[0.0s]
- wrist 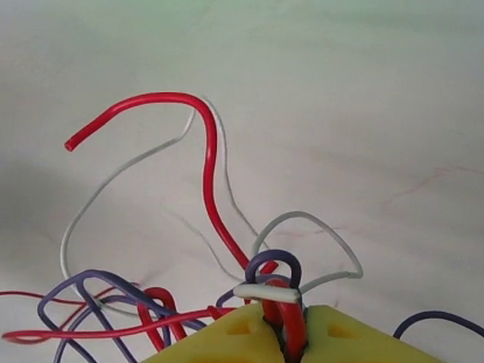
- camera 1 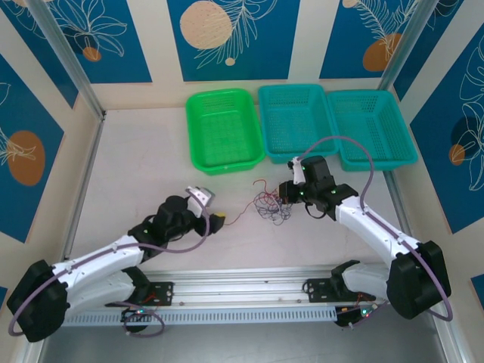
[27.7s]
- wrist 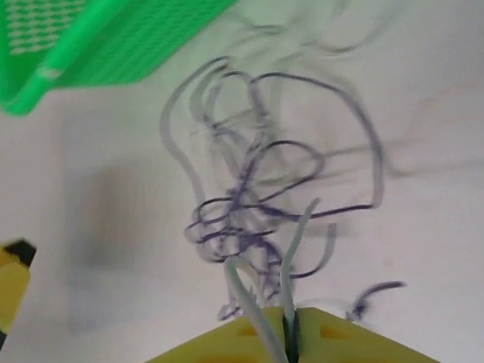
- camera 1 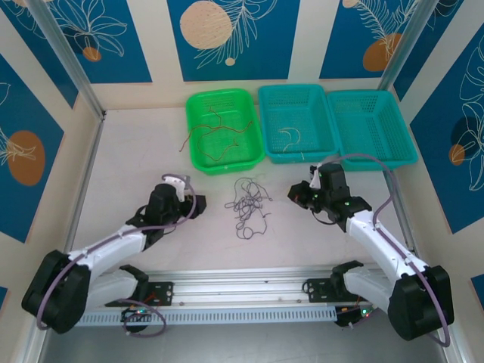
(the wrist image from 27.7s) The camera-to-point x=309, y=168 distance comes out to 247 mm.
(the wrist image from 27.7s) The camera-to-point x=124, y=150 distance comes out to 405 mm.
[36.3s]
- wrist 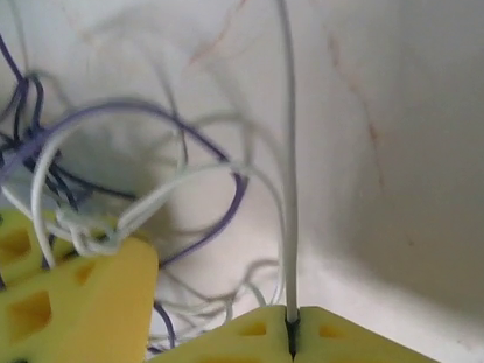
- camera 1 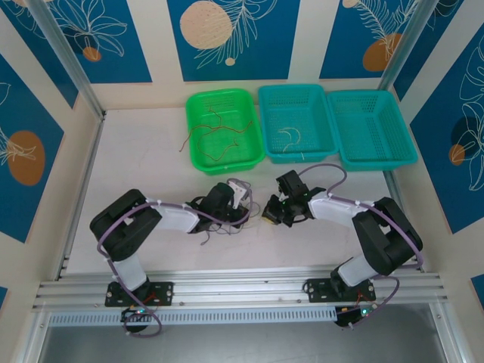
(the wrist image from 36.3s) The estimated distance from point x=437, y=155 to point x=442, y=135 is 4 mm.
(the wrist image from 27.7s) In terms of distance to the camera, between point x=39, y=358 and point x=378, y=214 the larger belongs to point x=39, y=358.
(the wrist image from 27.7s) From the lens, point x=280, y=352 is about 70 mm away.
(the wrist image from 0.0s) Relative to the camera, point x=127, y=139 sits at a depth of 289 mm.
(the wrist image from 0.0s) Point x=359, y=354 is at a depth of 71 mm.
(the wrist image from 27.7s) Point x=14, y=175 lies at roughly 635 mm from the camera.
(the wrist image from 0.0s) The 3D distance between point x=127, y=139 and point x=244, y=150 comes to 84 mm.
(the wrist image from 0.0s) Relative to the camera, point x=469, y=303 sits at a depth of 180 mm.
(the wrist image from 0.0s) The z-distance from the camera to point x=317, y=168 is 222 mm.
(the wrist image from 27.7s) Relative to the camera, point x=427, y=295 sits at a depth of 196 mm.
